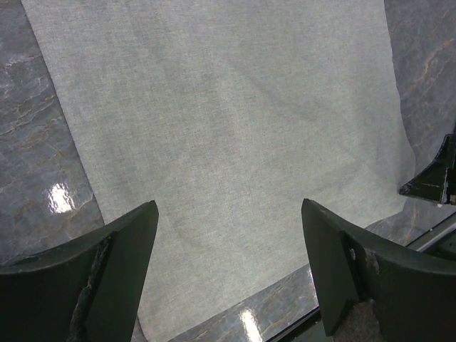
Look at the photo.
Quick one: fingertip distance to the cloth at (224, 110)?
about 22.0 centimeters
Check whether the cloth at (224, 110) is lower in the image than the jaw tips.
no
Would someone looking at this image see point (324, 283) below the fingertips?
yes
